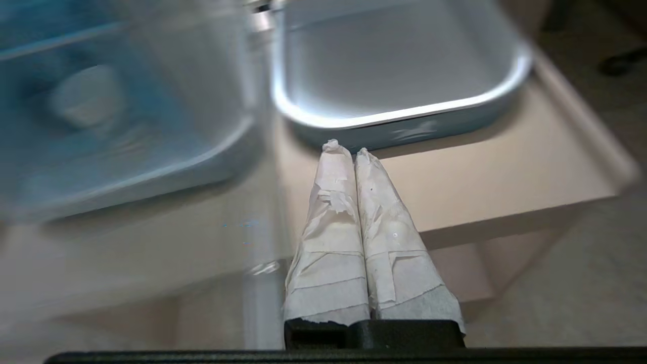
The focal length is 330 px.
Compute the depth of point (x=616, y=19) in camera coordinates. 177.3 cm
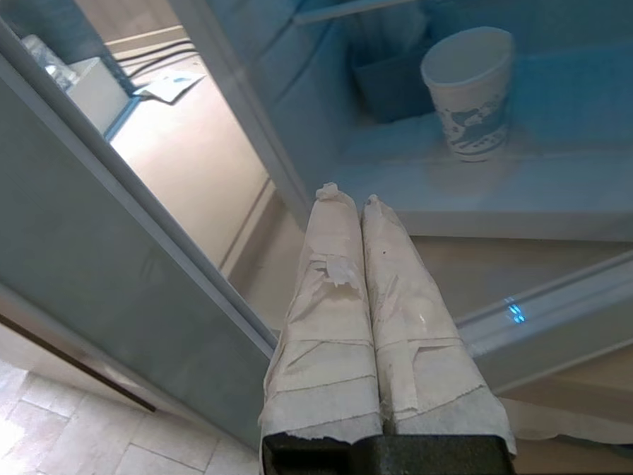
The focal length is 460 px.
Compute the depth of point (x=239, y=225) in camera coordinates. 55.1 cm
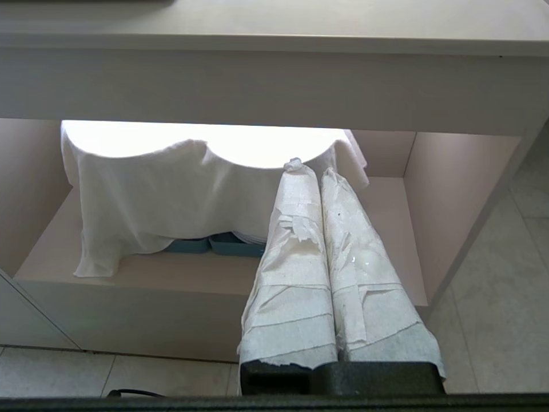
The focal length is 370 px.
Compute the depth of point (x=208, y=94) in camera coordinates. 39.5 cm
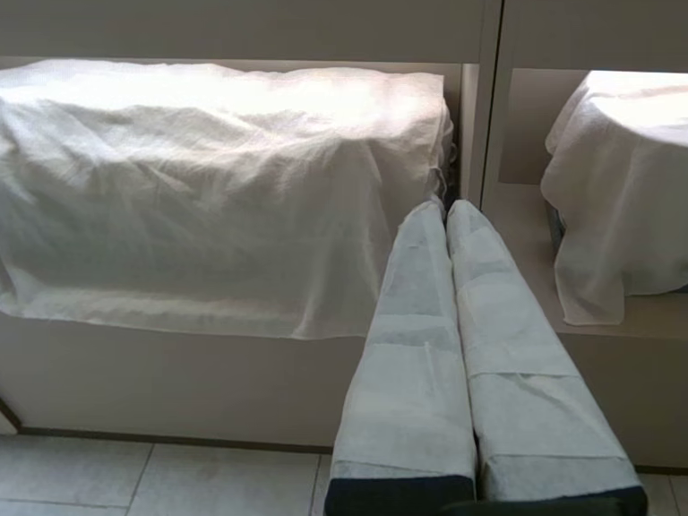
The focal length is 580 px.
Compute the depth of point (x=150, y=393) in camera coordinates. 104.4 cm
